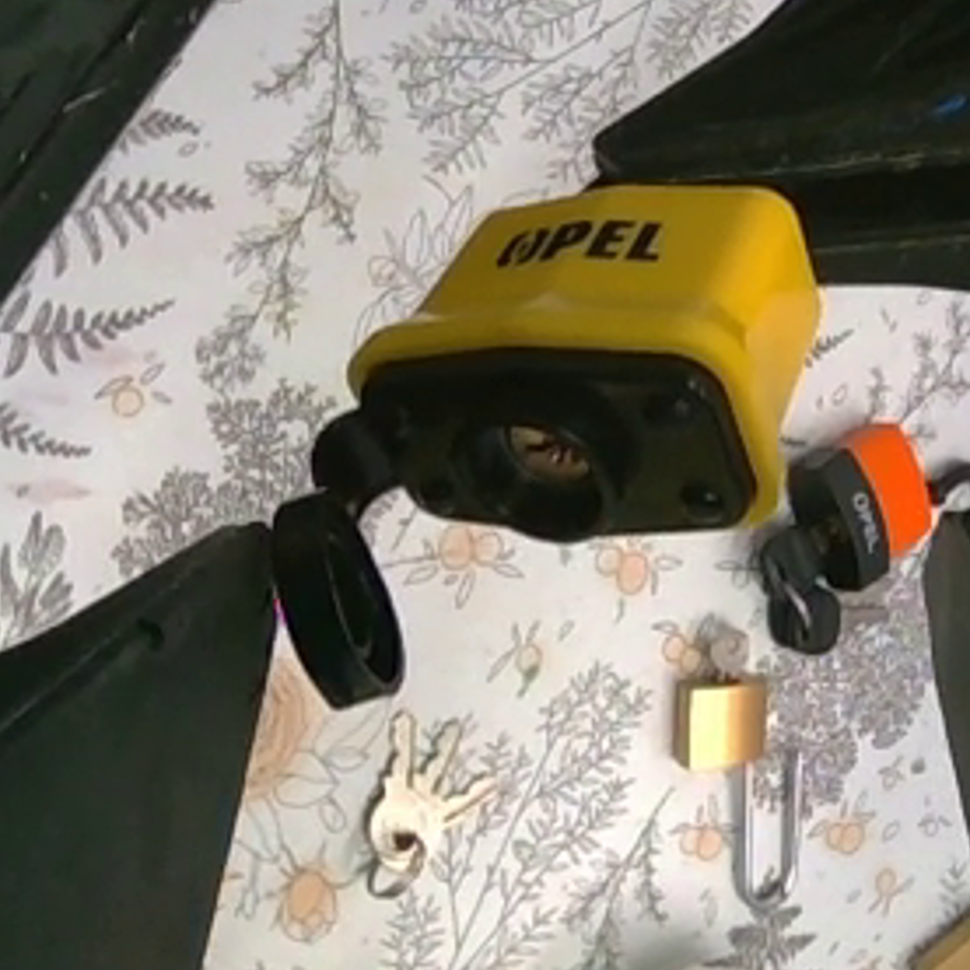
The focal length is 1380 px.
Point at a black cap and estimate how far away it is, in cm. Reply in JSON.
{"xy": [337, 593], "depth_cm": 14.0}
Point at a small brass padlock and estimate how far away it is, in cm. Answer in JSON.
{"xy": [723, 726], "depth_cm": 43.1}
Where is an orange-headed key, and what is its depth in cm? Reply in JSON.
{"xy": [866, 506], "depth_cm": 44.6}
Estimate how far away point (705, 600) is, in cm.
44.3
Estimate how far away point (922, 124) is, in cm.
16.4
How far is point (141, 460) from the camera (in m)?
0.354
